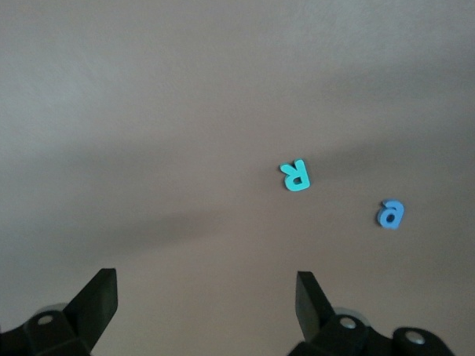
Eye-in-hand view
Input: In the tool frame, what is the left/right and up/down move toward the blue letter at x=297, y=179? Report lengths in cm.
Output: 9.0 cm to the right and 3.7 cm up
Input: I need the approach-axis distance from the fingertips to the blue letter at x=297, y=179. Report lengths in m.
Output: 0.181 m
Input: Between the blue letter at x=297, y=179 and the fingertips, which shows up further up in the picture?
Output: the blue letter at x=297, y=179
